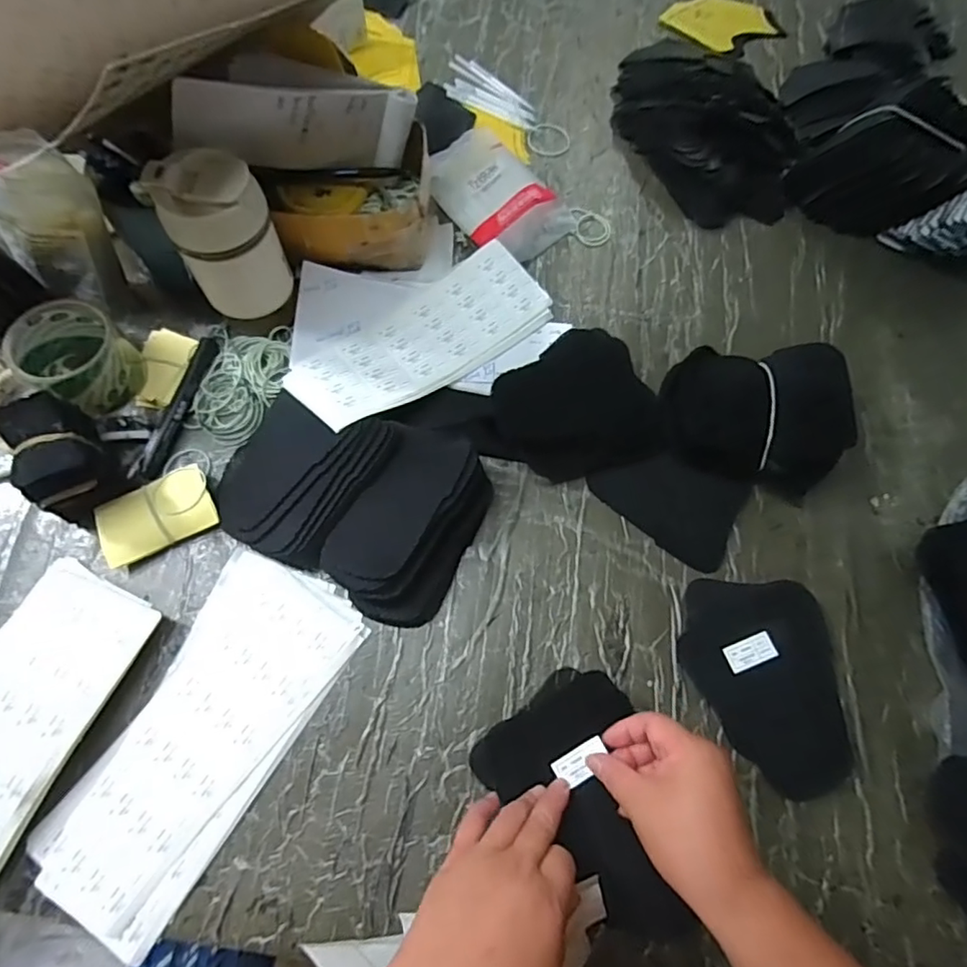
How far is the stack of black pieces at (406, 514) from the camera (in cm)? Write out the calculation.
Opposite edges: (450, 437), (363, 615)
True size ≈ 17.1 cm
Size in pixels = √((450 − 363)² + (615 − 437)²) = 198 px
Focal length ≈ 560 px
Depth = focal length × true size ÷ size in pixels = 560 × 17.1 ÷ 198 = 48.4 cm
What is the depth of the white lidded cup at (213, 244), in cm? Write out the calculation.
Opposite edges: (173, 152), (279, 309)
True size ≈ 17.0 cm
Size in pixels = √((279 − 173)² + (309 − 152)²) = 189 px
Depth = focal length × true size ÷ size in pixels = 560 × 17.0 ÷ 189 = 50.4 cm
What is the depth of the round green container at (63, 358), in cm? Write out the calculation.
Opposite edges: (29, 310), (116, 410)
True size ≈ 12.0 cm
Size in pixels = √((116 − 29)² + (410 − 310)²) = 133 px
Depth = focal length × true size ÷ size in pixels = 560 × 12.0 ÷ 133 = 50.5 cm
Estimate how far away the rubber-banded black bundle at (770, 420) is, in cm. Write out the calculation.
Opposite edges: (661, 420), (855, 420)
True size ≈ 17.8 cm
Size in pixels = 855 − 661 = 194 px
Depth = focal length × true size ÷ size in pixels = 560 × 17.8 ÷ 194 = 51.4 cm
